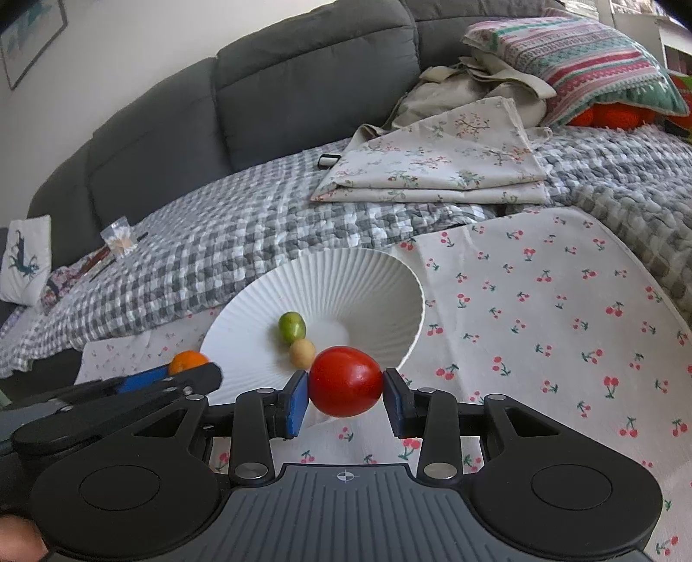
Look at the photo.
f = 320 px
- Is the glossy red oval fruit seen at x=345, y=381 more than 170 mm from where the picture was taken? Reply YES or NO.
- NO
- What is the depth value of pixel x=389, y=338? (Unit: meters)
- 0.257 m
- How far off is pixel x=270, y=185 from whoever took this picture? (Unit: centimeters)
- 59.3 cm
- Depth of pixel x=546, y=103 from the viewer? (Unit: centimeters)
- 38.3 cm
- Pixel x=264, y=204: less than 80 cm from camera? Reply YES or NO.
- YES
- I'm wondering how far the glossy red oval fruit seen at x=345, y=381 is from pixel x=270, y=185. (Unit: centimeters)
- 54.9 cm
